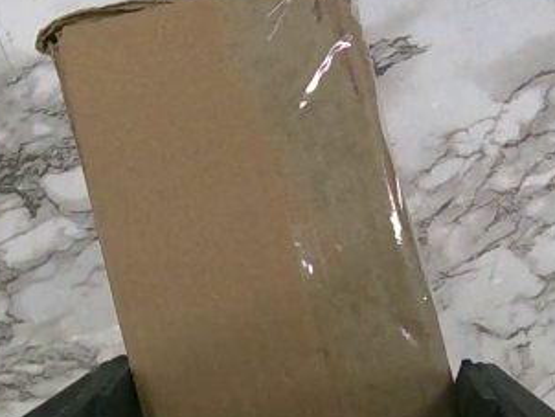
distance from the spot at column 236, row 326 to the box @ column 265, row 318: 0.2 inches
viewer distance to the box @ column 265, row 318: 5.4 inches
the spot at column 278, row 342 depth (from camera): 5.3 inches
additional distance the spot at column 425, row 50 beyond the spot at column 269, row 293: 8.3 inches
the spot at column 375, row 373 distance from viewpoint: 5.3 inches
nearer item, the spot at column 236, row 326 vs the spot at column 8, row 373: the spot at column 236, row 326
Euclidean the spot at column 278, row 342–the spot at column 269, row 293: 0.4 inches
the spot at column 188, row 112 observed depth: 5.7 inches
